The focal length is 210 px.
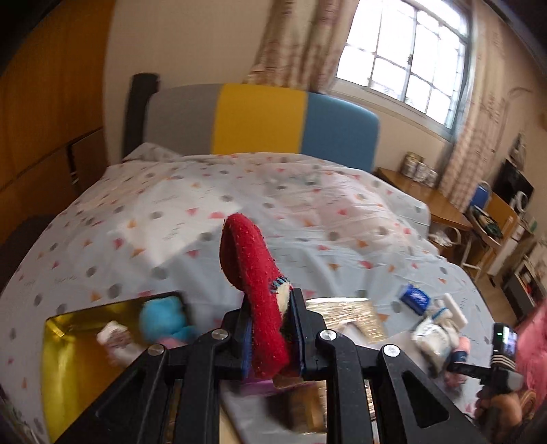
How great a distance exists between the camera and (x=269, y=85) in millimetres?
851

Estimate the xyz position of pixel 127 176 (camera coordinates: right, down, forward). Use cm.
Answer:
(-56.2, -24.1, 65.2)

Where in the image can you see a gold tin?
[78, 345]

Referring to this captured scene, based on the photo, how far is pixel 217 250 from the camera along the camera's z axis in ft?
1.42

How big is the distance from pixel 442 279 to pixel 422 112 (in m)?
1.24

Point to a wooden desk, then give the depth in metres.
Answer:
(427, 197), 0.941 metres

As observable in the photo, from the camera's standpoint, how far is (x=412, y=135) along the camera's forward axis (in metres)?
1.03

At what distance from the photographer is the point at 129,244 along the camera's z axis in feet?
1.29

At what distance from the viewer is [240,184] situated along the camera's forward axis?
68.1 centimetres

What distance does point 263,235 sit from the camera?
0.50m

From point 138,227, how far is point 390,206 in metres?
0.83

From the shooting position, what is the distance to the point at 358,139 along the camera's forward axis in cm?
82.9

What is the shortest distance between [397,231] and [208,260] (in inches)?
19.87

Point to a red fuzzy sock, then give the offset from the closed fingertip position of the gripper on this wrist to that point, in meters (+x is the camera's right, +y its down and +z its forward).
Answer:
(251, 274), offset (-0.009, -0.018, -0.034)

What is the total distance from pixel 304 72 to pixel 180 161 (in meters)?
0.72

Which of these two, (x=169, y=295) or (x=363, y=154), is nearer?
(x=169, y=295)

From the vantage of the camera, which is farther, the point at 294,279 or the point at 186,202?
the point at 186,202

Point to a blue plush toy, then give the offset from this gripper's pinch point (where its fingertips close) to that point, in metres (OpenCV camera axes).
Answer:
(160, 317), offset (-0.142, 0.066, 0.098)

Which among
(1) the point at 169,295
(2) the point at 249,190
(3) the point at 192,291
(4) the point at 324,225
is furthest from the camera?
(2) the point at 249,190

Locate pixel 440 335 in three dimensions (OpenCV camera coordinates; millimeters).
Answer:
(340, 194, 286)

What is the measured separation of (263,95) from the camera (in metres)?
0.76
